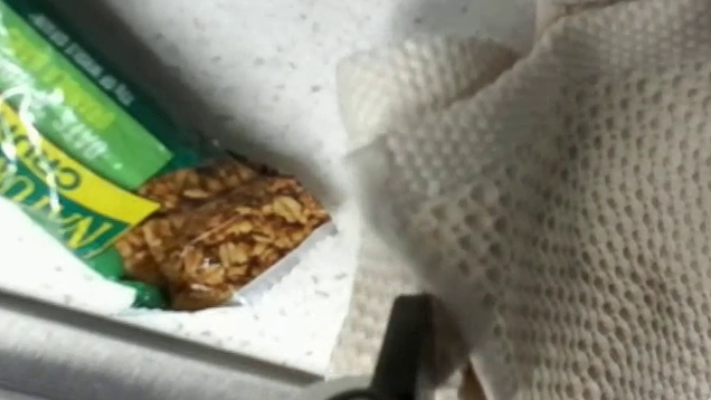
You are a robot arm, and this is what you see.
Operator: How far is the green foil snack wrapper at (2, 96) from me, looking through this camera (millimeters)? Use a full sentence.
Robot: The estimated depth of the green foil snack wrapper at (2, 96) from the camera is 179 mm.
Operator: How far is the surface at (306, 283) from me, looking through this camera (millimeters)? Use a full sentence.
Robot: The estimated depth of the surface at (306, 283) from the camera is 236 mm.
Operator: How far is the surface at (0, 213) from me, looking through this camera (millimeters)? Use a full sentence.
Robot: The estimated depth of the surface at (0, 213) from the camera is 216 mm.
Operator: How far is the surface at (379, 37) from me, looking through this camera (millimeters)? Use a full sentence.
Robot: The estimated depth of the surface at (379, 37) from the camera is 200 mm.
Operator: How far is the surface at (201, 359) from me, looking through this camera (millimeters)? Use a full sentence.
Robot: The estimated depth of the surface at (201, 359) from the camera is 248 mm.
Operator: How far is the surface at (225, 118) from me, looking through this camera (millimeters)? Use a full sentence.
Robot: The estimated depth of the surface at (225, 118) from the camera is 208 mm.
